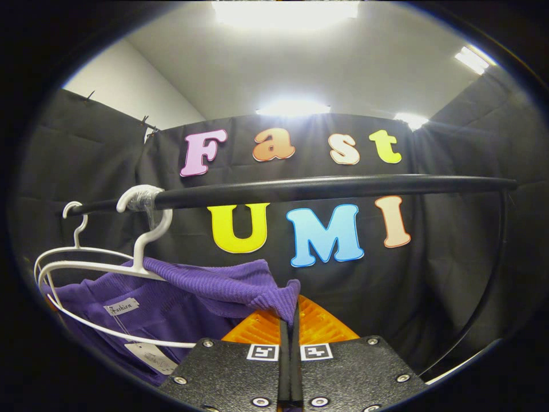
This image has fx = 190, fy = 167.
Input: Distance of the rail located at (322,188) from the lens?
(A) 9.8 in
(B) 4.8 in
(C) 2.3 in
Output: B
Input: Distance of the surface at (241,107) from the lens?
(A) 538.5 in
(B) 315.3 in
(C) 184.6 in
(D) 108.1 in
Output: D
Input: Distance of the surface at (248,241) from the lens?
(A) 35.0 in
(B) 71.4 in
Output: A
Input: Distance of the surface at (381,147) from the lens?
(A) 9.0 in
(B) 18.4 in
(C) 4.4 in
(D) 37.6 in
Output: D
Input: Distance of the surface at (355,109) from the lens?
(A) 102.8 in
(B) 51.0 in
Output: A
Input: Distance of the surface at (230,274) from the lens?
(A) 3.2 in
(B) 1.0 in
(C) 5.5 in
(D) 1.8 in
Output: C
